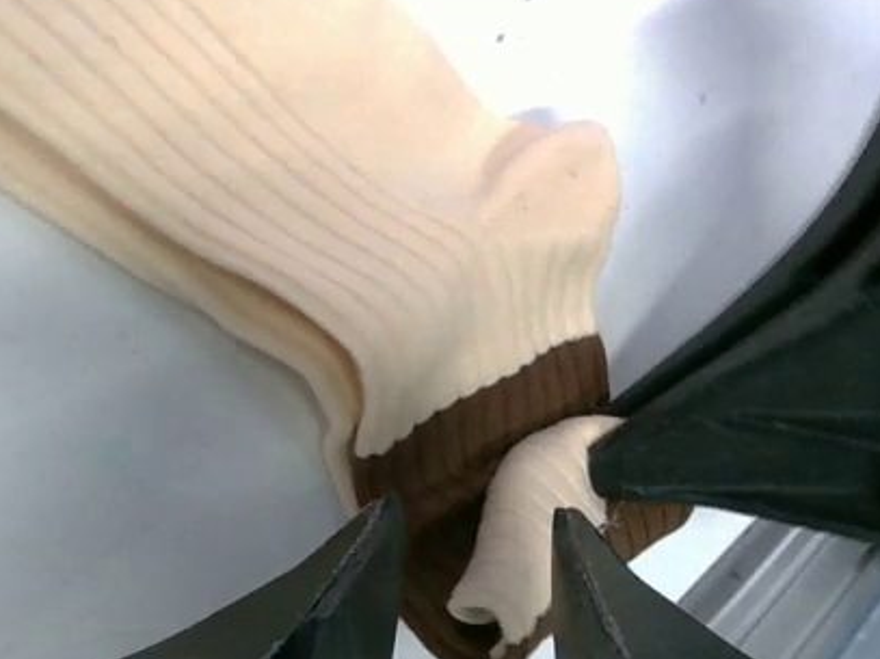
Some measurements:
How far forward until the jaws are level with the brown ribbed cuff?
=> 3.0 centimeters
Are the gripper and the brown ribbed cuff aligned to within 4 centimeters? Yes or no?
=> yes
